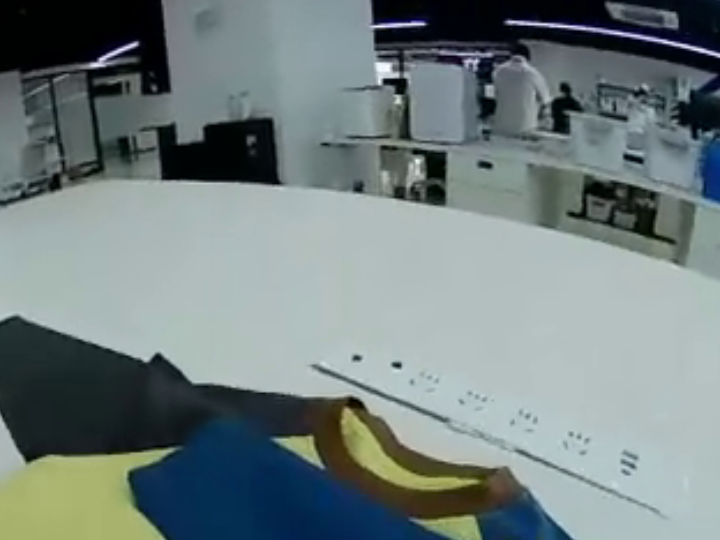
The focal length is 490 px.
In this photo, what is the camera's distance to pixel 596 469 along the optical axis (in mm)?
278

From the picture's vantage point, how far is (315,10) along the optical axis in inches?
109.53

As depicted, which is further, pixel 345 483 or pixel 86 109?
pixel 86 109

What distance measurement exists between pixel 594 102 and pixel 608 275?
6718 millimetres

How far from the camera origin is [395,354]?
0.412 metres

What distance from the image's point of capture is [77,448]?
0.885 ft

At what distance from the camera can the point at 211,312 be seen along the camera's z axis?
1.609 ft

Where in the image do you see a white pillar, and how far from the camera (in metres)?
[264,28], 2.583 metres

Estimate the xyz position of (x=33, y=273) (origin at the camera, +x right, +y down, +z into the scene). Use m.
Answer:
(-0.504, -0.014, 0.639)

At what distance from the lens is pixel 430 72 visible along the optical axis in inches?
89.70

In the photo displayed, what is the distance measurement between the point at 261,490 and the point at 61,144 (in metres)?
6.782

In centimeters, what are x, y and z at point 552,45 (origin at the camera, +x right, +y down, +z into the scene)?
(287.6, -326.7, 608.0)

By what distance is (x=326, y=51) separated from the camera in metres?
2.924

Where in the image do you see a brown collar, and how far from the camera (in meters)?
[402, 462], 0.274 meters

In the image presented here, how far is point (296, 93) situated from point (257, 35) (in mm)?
427

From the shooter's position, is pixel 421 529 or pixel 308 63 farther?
pixel 308 63

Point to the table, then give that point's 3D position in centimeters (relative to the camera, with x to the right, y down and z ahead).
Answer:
(241, 271), at (-15.0, 0.0, 60.9)

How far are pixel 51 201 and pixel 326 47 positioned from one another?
2.148 m

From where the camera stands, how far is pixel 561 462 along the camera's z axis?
0.286 metres

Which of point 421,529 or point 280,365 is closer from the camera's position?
point 421,529

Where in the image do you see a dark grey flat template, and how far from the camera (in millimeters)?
[84,393], 335 millimeters
